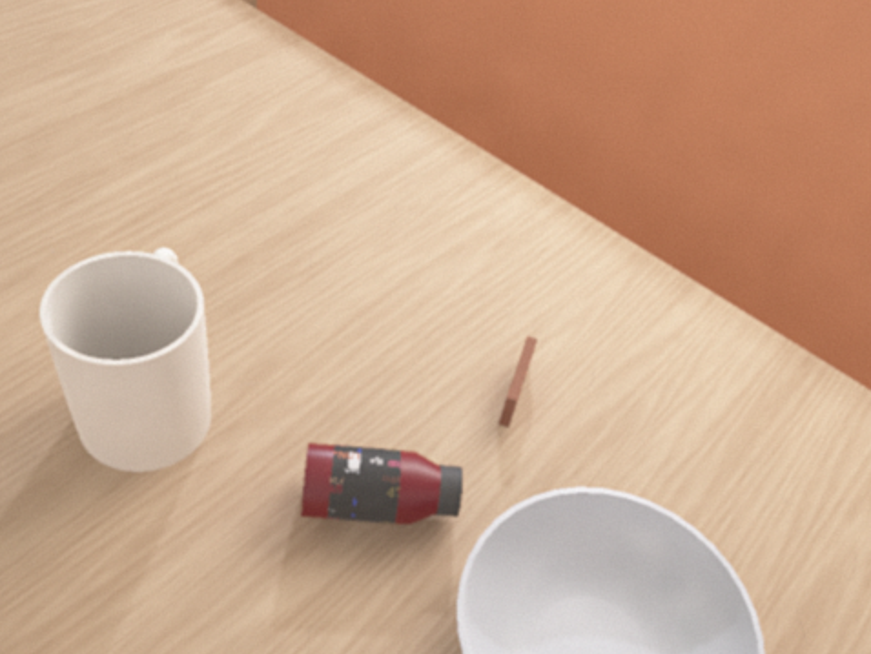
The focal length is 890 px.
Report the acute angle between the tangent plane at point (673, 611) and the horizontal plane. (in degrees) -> 33
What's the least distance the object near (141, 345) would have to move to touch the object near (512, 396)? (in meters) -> 0.184
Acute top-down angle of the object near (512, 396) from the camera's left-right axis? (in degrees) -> 72
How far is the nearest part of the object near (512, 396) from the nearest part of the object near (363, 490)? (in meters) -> 0.060
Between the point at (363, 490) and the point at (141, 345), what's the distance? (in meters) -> 0.176
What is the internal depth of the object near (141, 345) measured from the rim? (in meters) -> 0.097
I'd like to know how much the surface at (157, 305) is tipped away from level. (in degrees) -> 89
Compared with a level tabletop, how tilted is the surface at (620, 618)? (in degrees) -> 0
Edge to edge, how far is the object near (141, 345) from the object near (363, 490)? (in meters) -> 0.066
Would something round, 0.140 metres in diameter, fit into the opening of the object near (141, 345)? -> no
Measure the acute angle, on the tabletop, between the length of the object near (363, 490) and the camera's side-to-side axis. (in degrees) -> 1
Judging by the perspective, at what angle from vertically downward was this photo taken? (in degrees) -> 43
